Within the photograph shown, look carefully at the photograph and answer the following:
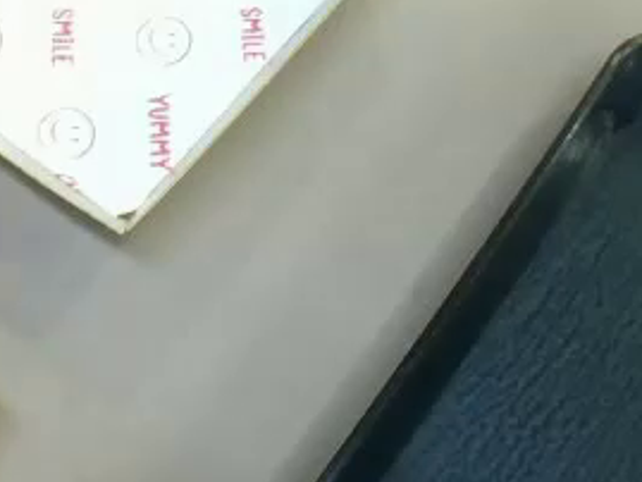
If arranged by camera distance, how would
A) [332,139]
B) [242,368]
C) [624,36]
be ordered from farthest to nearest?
[624,36]
[332,139]
[242,368]

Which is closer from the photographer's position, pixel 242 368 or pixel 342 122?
pixel 242 368

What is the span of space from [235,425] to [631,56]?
0.171 metres

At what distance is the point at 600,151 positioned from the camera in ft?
0.927

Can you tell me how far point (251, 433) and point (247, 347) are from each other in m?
0.025

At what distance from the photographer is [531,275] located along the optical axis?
0.268m

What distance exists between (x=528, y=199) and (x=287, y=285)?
7.6cm

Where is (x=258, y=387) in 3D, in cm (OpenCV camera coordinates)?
(-1.8, 4.3, 25.0)

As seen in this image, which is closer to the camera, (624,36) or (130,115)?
(130,115)

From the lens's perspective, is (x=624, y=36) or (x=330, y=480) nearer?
(x=330, y=480)

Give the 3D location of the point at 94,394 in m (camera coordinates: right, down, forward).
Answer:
(-0.066, 0.044, 0.242)

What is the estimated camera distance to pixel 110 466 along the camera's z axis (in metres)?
0.237

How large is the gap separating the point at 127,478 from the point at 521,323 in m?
0.128

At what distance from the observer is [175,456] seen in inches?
9.50

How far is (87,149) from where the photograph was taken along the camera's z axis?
259 mm

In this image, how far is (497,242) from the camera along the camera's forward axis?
24.2 centimetres

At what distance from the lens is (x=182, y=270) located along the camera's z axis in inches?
10.04

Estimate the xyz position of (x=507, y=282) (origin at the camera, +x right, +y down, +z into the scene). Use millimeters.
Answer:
(57, 12, 260)

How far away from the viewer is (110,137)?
26.1 centimetres

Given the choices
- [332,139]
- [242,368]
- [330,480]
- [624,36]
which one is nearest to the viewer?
[330,480]

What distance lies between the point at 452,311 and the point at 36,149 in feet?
0.440

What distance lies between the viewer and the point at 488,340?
0.260 metres

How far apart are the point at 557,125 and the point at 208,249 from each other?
126 millimetres
